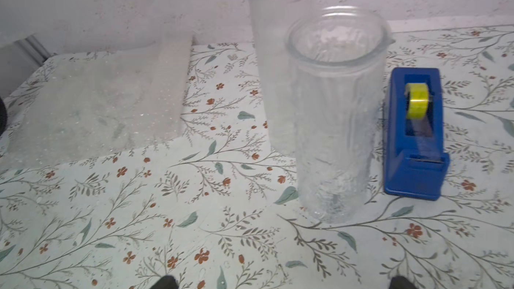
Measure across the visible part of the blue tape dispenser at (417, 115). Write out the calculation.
Actual size: about 15.7 cm
Edges: (416, 197), (418, 68)
Size in pixels = sqrt((418 - 416)^2 + (197 - 68)^2) = 129 px
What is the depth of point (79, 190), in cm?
37.3
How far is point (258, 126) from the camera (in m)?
0.399
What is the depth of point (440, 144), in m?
0.274
